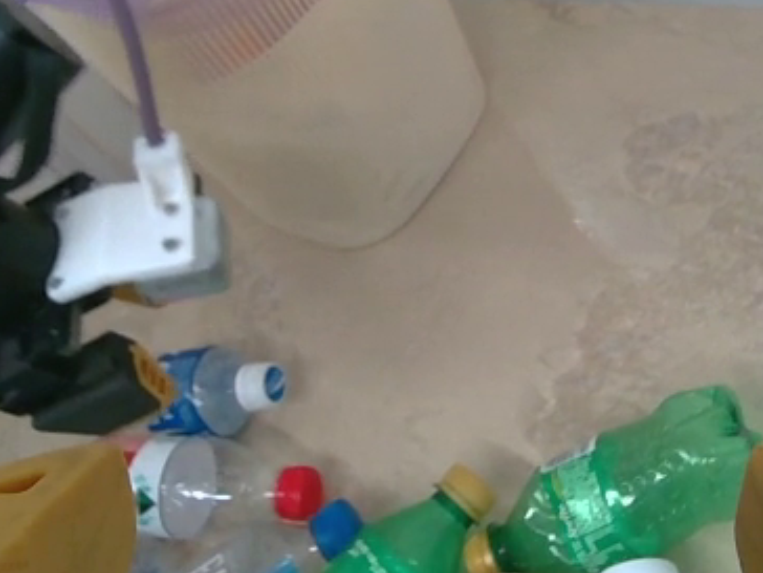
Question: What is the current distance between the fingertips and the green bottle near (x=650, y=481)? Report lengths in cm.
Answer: about 32.7cm

